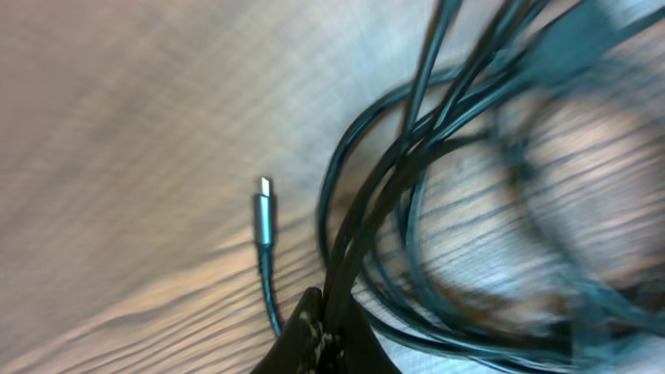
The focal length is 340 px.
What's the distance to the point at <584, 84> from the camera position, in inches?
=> 5
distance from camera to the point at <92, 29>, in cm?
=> 16
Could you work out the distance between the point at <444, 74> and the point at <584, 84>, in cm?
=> 5
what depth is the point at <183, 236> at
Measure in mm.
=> 162
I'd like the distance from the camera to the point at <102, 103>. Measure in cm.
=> 16
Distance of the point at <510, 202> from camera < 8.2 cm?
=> no
